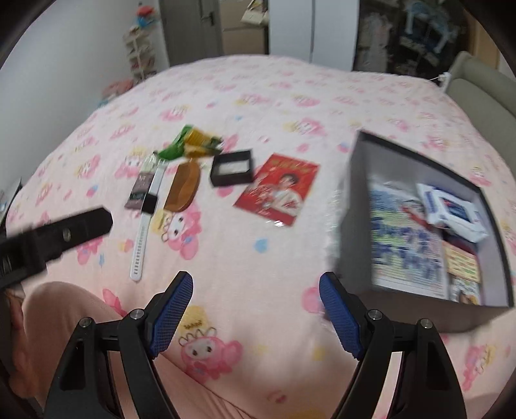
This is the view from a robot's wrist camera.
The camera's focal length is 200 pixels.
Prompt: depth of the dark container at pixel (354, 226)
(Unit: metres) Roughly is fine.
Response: Approx. 0.19 m.

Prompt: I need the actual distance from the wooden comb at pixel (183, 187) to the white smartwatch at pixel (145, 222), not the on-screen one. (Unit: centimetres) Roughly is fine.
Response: Approx. 9 cm.

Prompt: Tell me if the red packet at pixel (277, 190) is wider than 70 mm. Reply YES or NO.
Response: YES.

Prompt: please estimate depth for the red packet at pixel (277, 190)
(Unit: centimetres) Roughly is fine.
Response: Approx. 29 cm.

